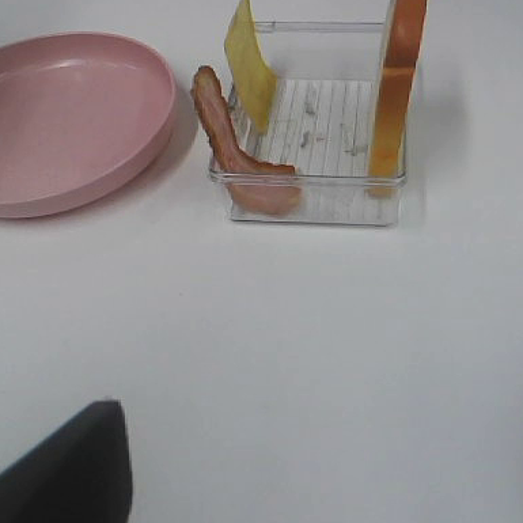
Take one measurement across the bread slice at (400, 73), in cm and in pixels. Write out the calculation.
Physical size ≈ 2.1 cm
Edge pixels: (380, 70), (413, 75)
Size in pixels = √((413 - 380)² + (75 - 70)²) = 33 px
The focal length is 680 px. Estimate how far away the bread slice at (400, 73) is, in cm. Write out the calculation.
Depth = focal length × physical size / size in pixels = 680 × 2.1 / 33 = 43.3 cm
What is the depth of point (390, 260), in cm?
45.7
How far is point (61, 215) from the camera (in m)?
0.495
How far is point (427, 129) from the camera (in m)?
0.544
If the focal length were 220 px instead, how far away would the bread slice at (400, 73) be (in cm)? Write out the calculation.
Depth = focal length × physical size / size in pixels = 220 × 2.1 / 33 = 14.0 cm
